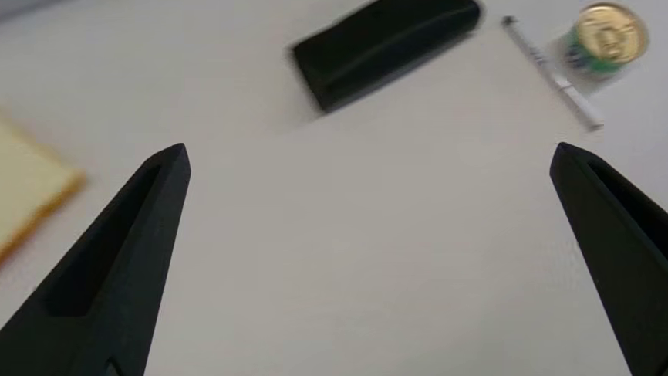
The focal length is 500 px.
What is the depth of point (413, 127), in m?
0.45
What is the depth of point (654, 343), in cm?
8.4
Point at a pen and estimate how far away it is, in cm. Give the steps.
Location: (591, 114)
Edge pixels: (504, 18), (601, 127)
Size in pixels = √((601 - 504)² + (127 - 18)²) = 146 px
Real size ≈ 14.2 cm
Depth = focal length · real size / size in pixels = 500 · 14.2 / 146 = 48.6 cm
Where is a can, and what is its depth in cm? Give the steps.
Location: (608, 35)
Edge pixels: (575, 23), (634, 59)
Size in pixels = √((634 - 575)² + (59 - 23)²) = 69 px
Real size ≈ 6.3 cm
Depth = focal length · real size / size in pixels = 500 · 6.3 / 69 = 45.7 cm
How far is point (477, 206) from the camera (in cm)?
42.9
